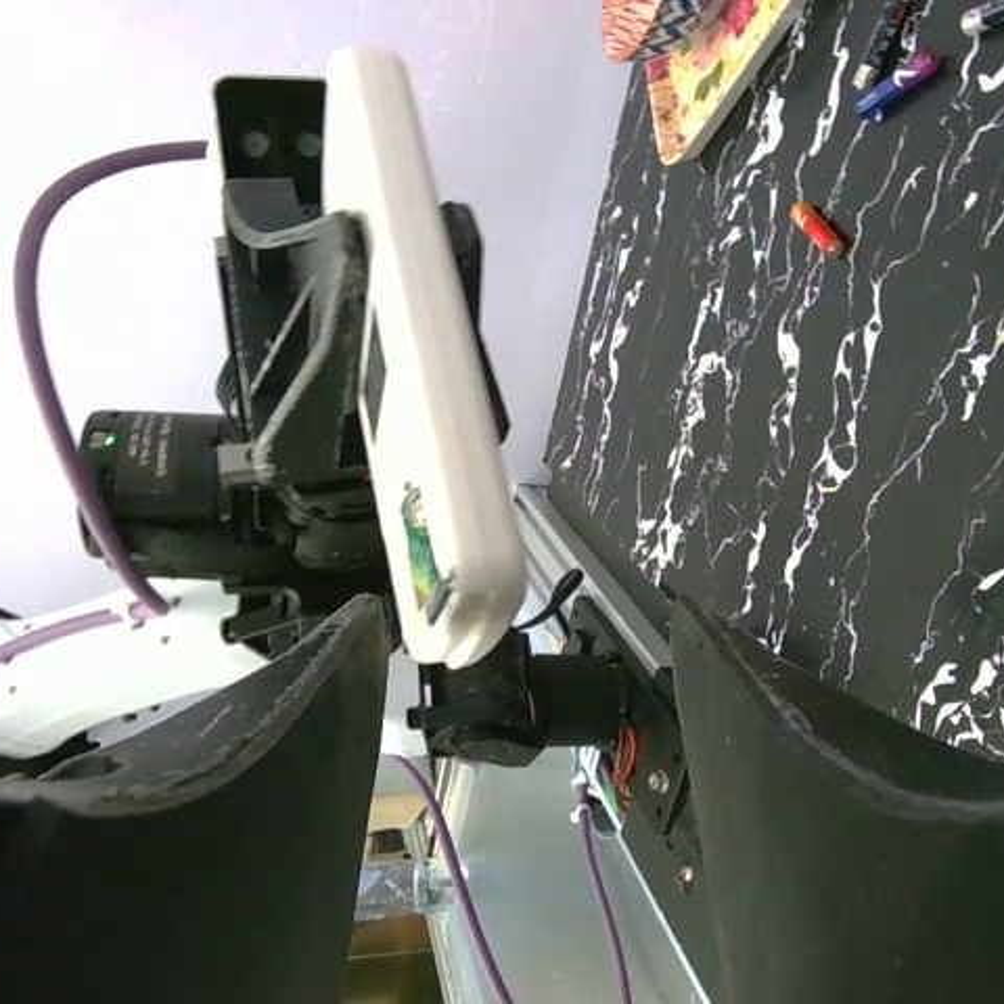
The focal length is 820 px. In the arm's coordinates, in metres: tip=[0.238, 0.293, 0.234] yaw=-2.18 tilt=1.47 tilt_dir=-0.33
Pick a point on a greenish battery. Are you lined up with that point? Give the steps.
Greenish battery: pixel (421, 553)
Where the gripper would land if lowered straight down: (533, 617)
Error right in the picture ≈ -0.006 m
Error up in the picture ≈ 0.012 m
Picture right, in the arm's axes = (cos(yaw), sin(yaw)) = (cos(-2.18), sin(-2.18)) = (-0.572, -0.820)
Picture up, in the arm's axes = (-sin(yaw), cos(yaw)) = (0.820, -0.572)
Move = error right × picture right + error up × picture up = -0.006 × (-0.572, -0.820) + 0.012 × (0.820, -0.572) = (0.013, -0.002) m
Goal = tip + move = (0.238, 0.293) + (0.013, -0.002) = (0.251, 0.291) m
Distance to move = √(0.013² + (-0.002)²) = 0.013 m
Lined up (within 0.02 m)? 0.013 < 0.02, so yes
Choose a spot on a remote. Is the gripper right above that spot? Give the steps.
Remote: pixel (415, 356)
Where the gripper would land if lowered straight down: (533, 617)
Error right in the picture ≈ 0.012 m (as if seen from straight overhead; perspective puts the point's pixel left of the landing spot)
Error up in the picture ≈ 0.042 m
Picture right, in the arm's axes = (cos(yaw), sin(yaw)) = (cos(-2.18), sin(-2.18)) = (-0.572, -0.820)
Picture up, in the arm's axes = (-sin(yaw), cos(yaw)) = (0.820, -0.572)
Move = error right × picture right + error up × picture up = 0.012 × (-0.572, -0.820) + 0.042 × (0.820, -0.572) = (0.028, -0.034) m
Goal = tip + move = (0.238, 0.293) + (0.028, -0.034) = (0.266, 0.259) m
Distance to move = √(0.028² + (-0.034)²) = 0.044 m
Lined up (within 0.02 m)? 0.044 ≥ 0.02, so no
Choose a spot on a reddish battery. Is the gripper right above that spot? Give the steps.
Reddish battery: pixel (818, 229)
Where the gripper would land if lowered straight down: (533, 617)
Error right in the picture ≈ -0.118 m (as if seen from straight overhead; perspective puts the point's pixel right of the landing spot)
Error up in the picture ≈ 0.251 m
Picture right, in the arm's axes = (cos(yaw), sin(yaw)) = (cos(-2.18), sin(-2.18)) = (-0.572, -0.820)
Picture up, in the arm's axes = (-sin(yaw), cos(yaw)) = (0.820, -0.572)
Move = error right × picture right + error up × picture up = -0.118 × (-0.572, -0.820) + 0.251 × (0.820, -0.572) = (0.273, -0.047) m
Goal = tip + move = (0.238, 0.293) + (0.273, -0.047) = (0.511, 0.246) m
Distance to move = √(0.273² + (-0.047)²) = 0.277 m
Lined up (within 0.02 m)? 0.277 ≥ 0.02, so no
